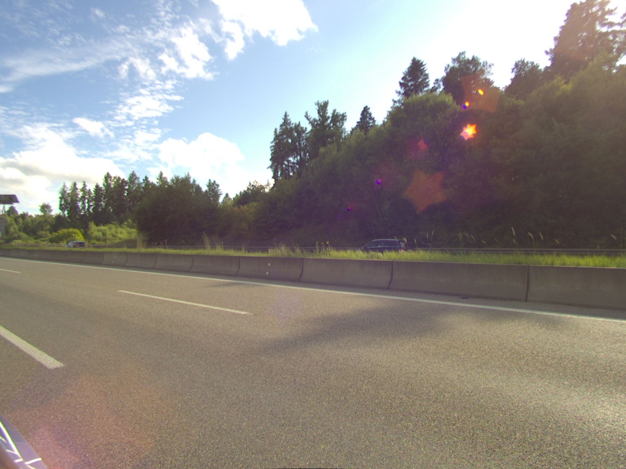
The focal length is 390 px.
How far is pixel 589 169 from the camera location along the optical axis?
25197 millimetres

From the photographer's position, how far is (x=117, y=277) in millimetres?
16507

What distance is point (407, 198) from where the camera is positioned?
33.3 metres

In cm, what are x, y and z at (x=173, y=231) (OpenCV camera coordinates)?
(-2405, -52, 6700)

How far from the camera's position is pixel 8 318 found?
765 cm

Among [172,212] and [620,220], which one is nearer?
[620,220]

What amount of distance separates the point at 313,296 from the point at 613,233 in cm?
2519

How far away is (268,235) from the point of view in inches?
2003

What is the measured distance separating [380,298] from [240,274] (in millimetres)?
7484

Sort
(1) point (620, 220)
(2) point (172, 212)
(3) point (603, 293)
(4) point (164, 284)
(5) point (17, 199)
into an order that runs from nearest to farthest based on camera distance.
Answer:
1. (3) point (603, 293)
2. (4) point (164, 284)
3. (1) point (620, 220)
4. (5) point (17, 199)
5. (2) point (172, 212)

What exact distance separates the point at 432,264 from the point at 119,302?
26.2 ft

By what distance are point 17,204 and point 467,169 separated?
2065 inches

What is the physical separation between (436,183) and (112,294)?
89.9 feet

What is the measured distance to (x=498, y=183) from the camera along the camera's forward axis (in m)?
28.2

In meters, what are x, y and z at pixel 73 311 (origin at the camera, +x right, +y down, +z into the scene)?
(-5.16, 1.61, 8.39)

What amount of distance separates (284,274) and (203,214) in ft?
161

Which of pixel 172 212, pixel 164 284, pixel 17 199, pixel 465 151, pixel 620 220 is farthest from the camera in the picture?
pixel 172 212

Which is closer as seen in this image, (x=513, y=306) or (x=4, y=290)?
(x=513, y=306)

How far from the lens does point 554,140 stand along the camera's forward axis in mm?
26601

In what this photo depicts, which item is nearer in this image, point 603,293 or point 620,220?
point 603,293

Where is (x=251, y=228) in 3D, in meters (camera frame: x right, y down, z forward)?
(-7.95, -0.80, 50.73)

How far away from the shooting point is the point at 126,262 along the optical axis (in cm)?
2256

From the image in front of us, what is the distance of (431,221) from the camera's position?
115 feet
